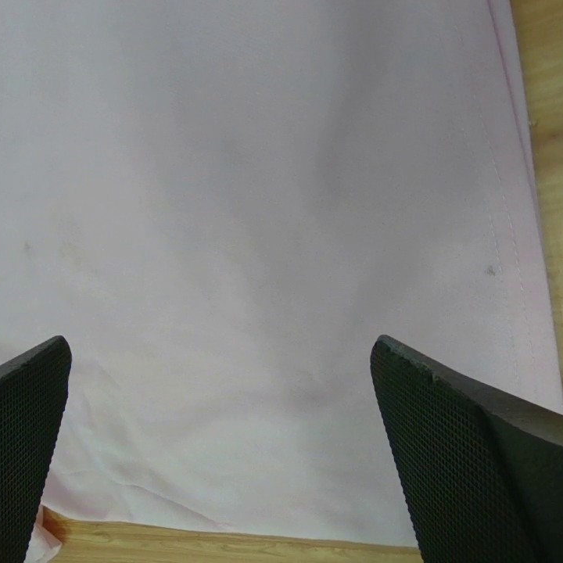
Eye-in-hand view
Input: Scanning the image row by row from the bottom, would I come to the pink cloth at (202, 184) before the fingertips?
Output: No.
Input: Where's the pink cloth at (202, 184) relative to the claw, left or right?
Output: Left, I think.
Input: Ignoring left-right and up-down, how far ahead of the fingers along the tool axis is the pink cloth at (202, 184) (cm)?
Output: Roughly 10.8 centimeters ahead of the tips.
